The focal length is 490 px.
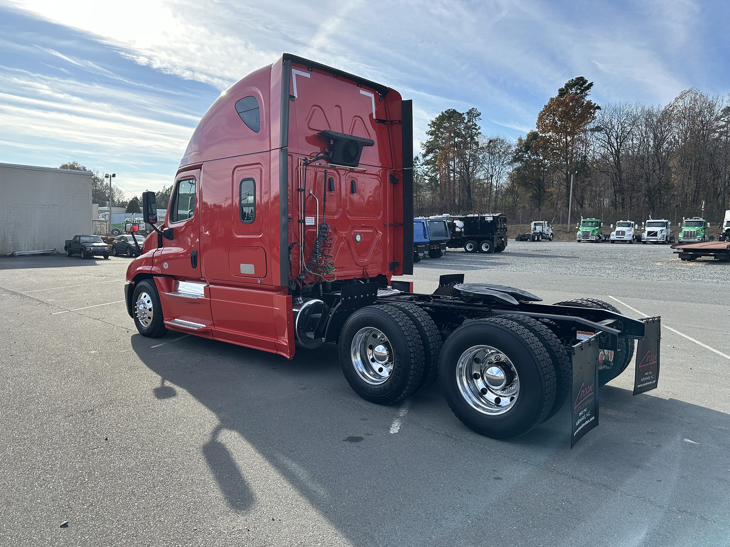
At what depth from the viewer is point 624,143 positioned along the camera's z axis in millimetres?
62406

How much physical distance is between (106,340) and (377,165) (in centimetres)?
493

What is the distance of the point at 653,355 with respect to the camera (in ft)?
15.0

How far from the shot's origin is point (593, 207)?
65.3 metres

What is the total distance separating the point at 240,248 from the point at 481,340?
3.21 meters

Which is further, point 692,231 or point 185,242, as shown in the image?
point 692,231

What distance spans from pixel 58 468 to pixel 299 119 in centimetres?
406

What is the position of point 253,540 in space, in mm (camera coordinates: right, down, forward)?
(-606, 1457, 2660)

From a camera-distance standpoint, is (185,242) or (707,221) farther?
(707,221)

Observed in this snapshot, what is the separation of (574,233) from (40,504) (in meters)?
58.2

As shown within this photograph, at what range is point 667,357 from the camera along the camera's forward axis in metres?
6.37

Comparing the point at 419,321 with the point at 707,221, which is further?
the point at 707,221

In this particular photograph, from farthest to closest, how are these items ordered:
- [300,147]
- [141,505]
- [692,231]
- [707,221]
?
[707,221] > [692,231] > [300,147] > [141,505]

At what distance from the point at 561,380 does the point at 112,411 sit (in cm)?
400

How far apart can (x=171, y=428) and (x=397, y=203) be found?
4.01m

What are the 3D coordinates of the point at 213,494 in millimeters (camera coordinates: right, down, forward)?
(-967, 1415, 3119)

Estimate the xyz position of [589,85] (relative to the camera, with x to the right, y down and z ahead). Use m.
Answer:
(28.20, -23.57, 61.25)

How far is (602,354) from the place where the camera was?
4.41 m

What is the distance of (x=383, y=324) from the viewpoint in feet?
15.1

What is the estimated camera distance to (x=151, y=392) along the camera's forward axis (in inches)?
201

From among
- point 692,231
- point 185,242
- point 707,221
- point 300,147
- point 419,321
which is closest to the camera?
point 419,321

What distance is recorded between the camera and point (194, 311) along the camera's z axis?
669 cm

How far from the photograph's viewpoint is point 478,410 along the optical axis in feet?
13.2
